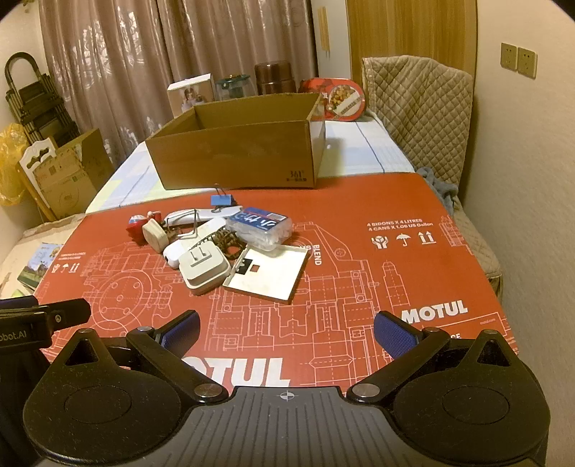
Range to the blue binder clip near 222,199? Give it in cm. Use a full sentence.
Seen from the camera, the blue binder clip near 222,199 lies at a depth of 46.8 centimeters.
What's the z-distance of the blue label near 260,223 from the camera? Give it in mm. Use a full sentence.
From the lens, the blue label near 260,223 is about 367 millimeters away.
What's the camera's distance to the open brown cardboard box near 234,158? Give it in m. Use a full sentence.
The open brown cardboard box near 234,158 appears at a camera distance of 0.466 meters.
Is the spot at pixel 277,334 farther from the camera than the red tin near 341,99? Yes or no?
no
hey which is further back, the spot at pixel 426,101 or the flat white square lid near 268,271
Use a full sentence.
Of the spot at pixel 426,101 and the flat white square lid near 268,271, the more distant from the viewpoint is the spot at pixel 426,101.
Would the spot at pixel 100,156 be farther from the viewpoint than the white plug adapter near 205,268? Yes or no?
yes
